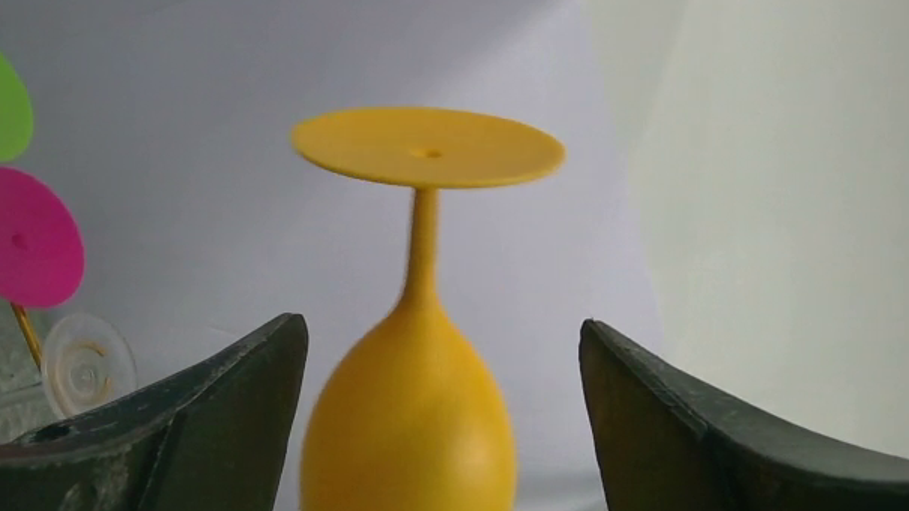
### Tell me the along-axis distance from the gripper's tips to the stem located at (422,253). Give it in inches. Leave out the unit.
1.2

